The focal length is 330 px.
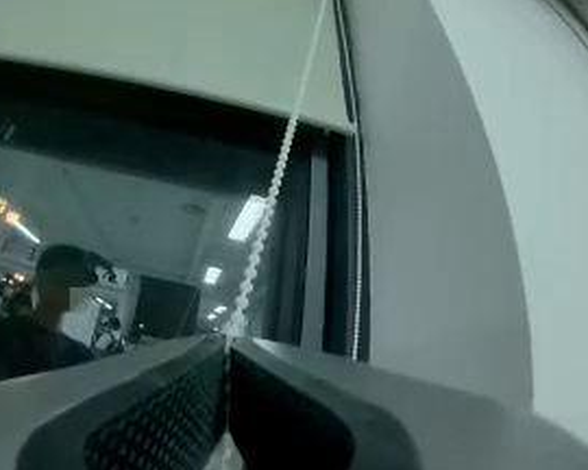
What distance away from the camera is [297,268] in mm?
493

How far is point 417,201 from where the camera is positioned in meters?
0.397

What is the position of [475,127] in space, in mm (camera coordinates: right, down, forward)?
(188, -101, 312)

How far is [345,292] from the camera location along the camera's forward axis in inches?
18.20

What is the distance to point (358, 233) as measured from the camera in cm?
48.5

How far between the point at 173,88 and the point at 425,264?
1.368ft

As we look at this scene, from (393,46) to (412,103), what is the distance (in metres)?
0.133

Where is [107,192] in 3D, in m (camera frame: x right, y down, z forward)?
(-0.264, -0.054, 0.417)

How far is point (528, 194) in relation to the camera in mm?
292

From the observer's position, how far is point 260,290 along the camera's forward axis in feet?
1.564

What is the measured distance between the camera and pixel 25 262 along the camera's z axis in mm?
347

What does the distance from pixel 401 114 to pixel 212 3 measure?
42.4cm

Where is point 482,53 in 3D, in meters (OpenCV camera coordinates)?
(0.257, -0.222, 0.374)

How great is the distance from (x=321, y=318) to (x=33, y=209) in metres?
0.433

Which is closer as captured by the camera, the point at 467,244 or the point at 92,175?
the point at 467,244

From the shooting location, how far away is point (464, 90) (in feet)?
1.075

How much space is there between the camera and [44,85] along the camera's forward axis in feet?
1.357

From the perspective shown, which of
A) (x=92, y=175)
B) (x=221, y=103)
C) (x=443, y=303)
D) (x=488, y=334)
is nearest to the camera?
(x=488, y=334)

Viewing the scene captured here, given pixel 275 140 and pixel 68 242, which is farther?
pixel 275 140

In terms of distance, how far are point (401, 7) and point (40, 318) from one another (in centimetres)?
69.7

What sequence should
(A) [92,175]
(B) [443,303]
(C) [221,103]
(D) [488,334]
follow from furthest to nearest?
(C) [221,103], (A) [92,175], (B) [443,303], (D) [488,334]

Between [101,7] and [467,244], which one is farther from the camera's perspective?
[101,7]

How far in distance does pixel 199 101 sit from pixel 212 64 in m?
0.067
